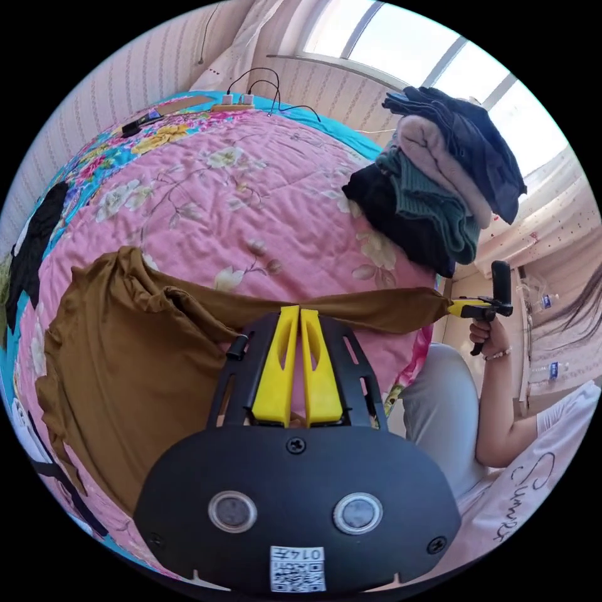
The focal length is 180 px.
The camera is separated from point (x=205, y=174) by 27.2 cm.
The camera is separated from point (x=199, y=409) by 17.9 cm.
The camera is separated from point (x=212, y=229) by 25.0 cm.
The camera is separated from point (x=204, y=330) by 20.5 cm.
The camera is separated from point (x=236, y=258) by 24.2 cm.
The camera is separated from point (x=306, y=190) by 32.2 cm.
